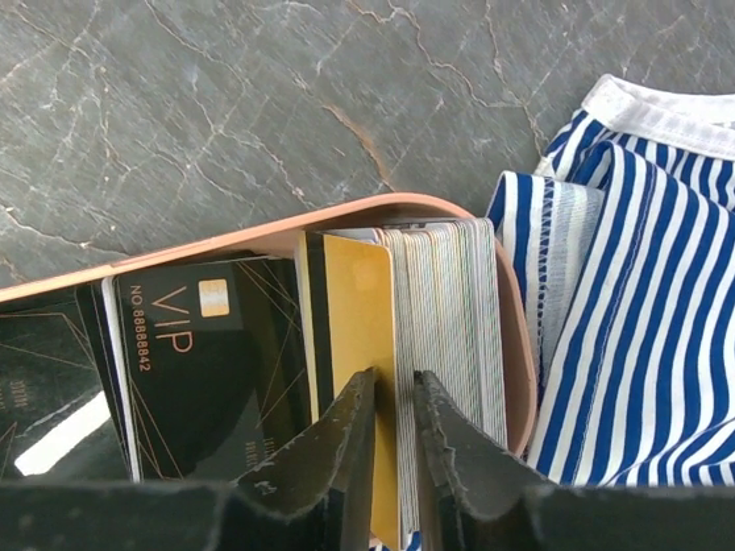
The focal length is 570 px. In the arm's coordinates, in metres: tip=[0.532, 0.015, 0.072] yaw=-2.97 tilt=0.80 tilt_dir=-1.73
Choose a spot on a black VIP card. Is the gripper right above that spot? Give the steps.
Black VIP card: pixel (5, 356)
Going straight down, the gripper lands at: (394, 382)
Offset right in the picture ≈ -0.103 m
Offset up in the picture ≈ 0.005 m
Picture right, in the arm's axes = (cos(yaw), sin(yaw)) = (cos(-2.97), sin(-2.97)) = (-0.985, -0.171)
Picture up, in the arm's axes = (-sin(yaw), cos(yaw)) = (0.171, -0.985)
Move = offset right * picture right + offset up * picture up = -0.103 * (-0.985, -0.171) + 0.005 * (0.171, -0.985) = (0.102, 0.013) m
Goal = tip + move = (0.532, 0.015) + (0.102, 0.013) = (0.634, 0.028) m
Length of the move = sqrt(0.102^2 + 0.013^2) = 0.103 m
Lined up (within 0.02 m)? 0.103 >= 0.02, so no
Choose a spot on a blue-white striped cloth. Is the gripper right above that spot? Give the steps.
Blue-white striped cloth: pixel (734, 269)
Going straight down, the gripper lands at: (394, 382)
Offset right in the picture ≈ 0.133 m
Offset up in the picture ≈ 0.026 m
Picture right, in the arm's axes = (cos(yaw), sin(yaw)) = (cos(-2.97), sin(-2.97)) = (-0.985, -0.171)
Picture up, in the arm's axes = (-sin(yaw), cos(yaw)) = (0.171, -0.985)
Move = offset right * picture right + offset up * picture up = 0.133 * (-0.985, -0.171) + 0.026 * (0.171, -0.985) = (-0.127, -0.048) m
Goal = tip + move = (0.532, 0.015) + (-0.127, -0.048) = (0.405, -0.033) m
Length of the move = sqrt((-0.127)^2 + (-0.048)^2) = 0.136 m
Lined up (within 0.02 m)? 0.136 >= 0.02, so no
